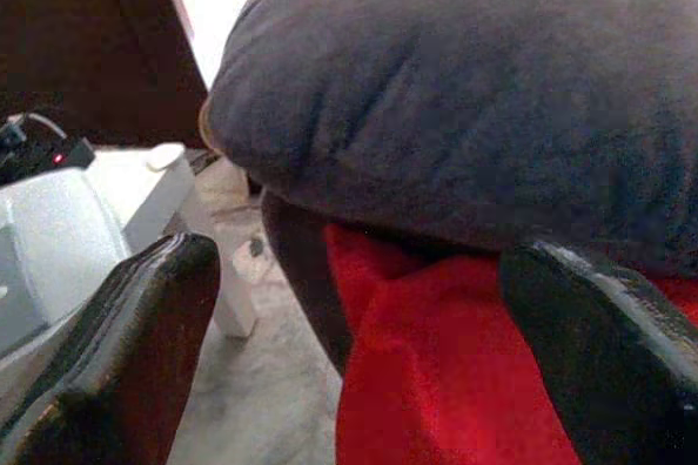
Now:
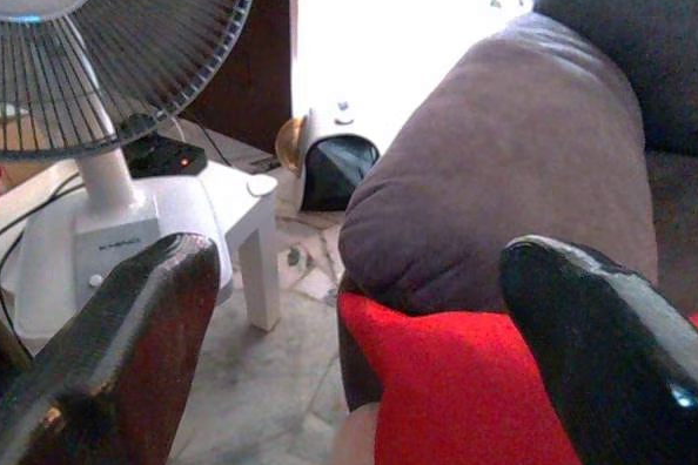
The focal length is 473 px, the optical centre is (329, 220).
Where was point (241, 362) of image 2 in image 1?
[225, 383]
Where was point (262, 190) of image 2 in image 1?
[166, 161]
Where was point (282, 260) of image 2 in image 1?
[244, 253]
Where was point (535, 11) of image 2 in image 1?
out of view
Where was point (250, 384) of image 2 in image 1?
[243, 405]
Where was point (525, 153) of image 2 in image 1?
out of view
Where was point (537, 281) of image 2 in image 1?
on the gripper
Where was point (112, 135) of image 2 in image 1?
out of view
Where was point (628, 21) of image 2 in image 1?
out of view
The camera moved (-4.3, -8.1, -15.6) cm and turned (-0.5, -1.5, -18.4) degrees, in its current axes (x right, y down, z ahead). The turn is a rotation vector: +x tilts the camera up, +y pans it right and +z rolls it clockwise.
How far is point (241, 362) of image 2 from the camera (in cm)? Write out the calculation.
In image 1: (225, 383)
Lens distortion: small
Corrected for the turn = (225, 383) rotated by (0.5, 1.5, 18.4) degrees = (193, 339)
Shift in x = 193 - 241 = -48 px
Pixels from centre = 193 - 329 = -136 px
Depth = (focal length * move right - pixels from centre * move ahead) / shift = (473 * (-4.3) - (-136) * (-15.6)) / (-48) = (-2033.9 - 2121.6) / (-48) = -4155.5 / (-48) = 86.6 cm
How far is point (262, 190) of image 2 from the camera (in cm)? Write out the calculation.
In image 1: (166, 161)
Lens distortion: small
Corrected for the turn = (166, 161) rotated by (0.5, 1.5, 18.4) degrees = (207, 111)
Shift in y = 111 - 190 = -79 px
Pixels from centre = 111 - 220 = -109 px
Depth = (focal length * move down - pixels from centre * move ahead) / shift = (473 * (-8.1) - (-109) * (-15.6)) / (-79) = (-3831.3 - 1700.4) / (-79) = -5531.7 / (-79) = 70.0 cm
